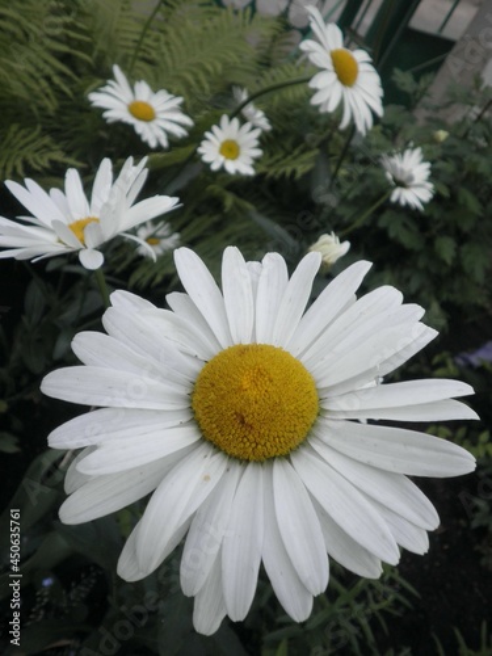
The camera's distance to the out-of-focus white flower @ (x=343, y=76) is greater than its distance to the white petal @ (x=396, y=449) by 210 millimeters.
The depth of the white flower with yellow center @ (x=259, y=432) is 196 millimeters.
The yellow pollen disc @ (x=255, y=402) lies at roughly 196 millimeters from the camera.
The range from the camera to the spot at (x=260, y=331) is 216 millimeters.
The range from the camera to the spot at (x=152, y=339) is 205 millimeters.
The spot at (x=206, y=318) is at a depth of 214 millimeters.
